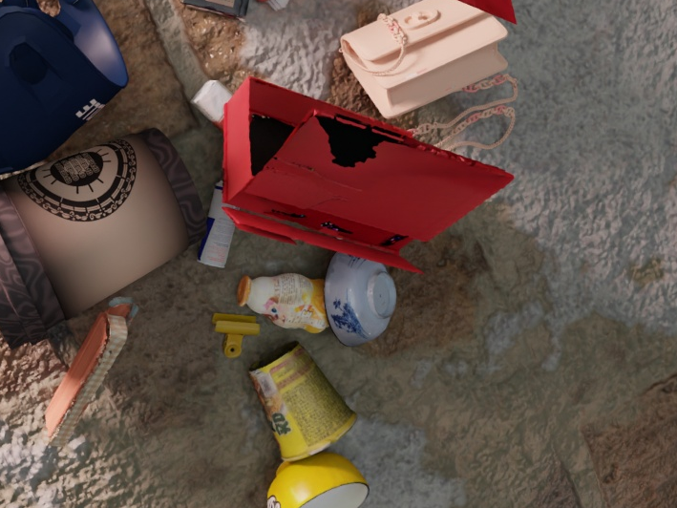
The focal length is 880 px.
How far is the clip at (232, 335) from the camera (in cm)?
99.7
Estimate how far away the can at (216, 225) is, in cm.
98.0
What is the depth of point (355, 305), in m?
0.96
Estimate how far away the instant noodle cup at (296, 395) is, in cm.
98.6
